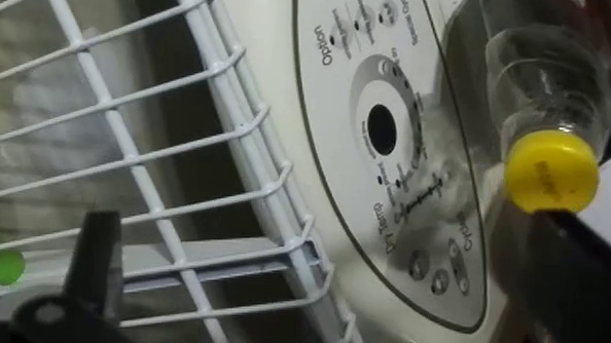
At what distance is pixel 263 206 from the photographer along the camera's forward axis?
0.960 feet

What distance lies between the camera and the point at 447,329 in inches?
21.95

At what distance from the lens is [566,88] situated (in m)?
0.365

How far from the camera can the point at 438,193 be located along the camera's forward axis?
0.538m

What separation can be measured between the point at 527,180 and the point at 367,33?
185mm

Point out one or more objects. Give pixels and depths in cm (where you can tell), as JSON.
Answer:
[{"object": "wire shelf", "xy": [79, 46]}, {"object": "bracket", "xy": [49, 266], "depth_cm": 34.8}]

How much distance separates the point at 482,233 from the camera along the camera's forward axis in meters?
0.579

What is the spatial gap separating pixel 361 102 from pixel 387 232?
0.088 meters

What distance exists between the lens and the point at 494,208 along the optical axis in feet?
1.931

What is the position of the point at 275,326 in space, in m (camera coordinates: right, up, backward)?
(-0.013, -0.065, -0.320)

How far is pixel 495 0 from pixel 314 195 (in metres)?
0.153

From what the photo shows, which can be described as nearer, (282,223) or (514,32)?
(282,223)

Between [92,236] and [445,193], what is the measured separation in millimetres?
427

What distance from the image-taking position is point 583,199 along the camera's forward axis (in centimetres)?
32.4

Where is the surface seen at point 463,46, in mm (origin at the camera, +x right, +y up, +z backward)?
(108, 88, -550)

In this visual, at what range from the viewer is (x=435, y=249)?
0.540 m

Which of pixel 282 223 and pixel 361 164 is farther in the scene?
pixel 361 164

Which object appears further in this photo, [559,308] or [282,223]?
[282,223]
